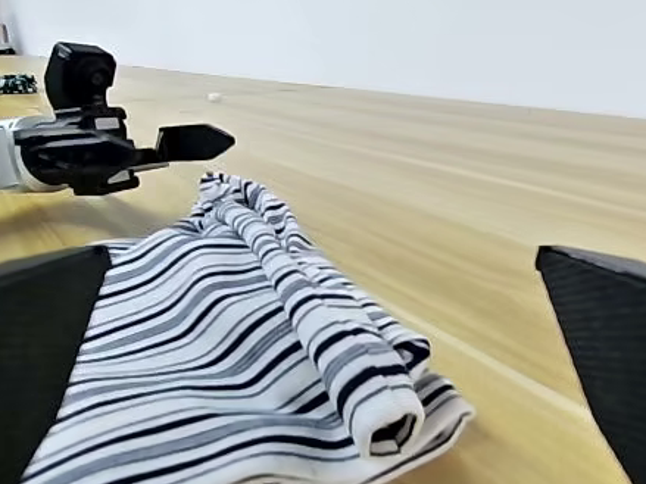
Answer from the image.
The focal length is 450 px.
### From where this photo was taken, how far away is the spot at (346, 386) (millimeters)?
138 mm.

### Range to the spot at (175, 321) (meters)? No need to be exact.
0.21 m.

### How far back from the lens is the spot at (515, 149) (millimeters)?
529 mm.

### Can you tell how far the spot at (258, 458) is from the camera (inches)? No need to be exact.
6 in.

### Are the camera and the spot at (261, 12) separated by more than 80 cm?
Yes.

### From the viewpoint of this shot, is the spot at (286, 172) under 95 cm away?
Yes.

